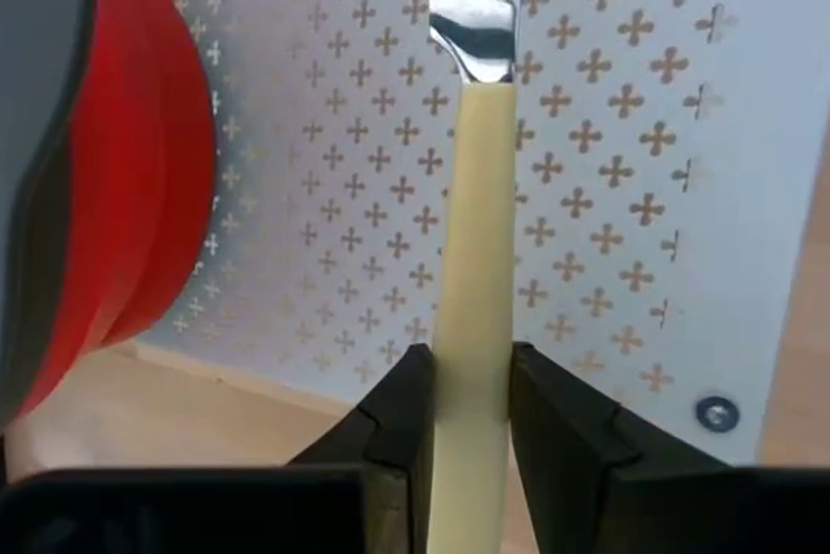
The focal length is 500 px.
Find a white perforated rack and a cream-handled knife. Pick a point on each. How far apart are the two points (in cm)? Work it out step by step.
White perforated rack: at (617, 183), depth ≈ 11.8 cm
Cream-handled knife: at (474, 231), depth ≈ 10.3 cm
Difference in the image plane ≈ 3.8 cm
Depth difference = 11.8 − 10.3 = 1.5 cm
Straight-line distance = √(difference in the image plane² + depth difference²) = √(3.8² + 1.5²) = 4.1 cm
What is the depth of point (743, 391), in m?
0.112
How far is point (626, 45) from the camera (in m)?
0.113
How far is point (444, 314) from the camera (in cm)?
10.2
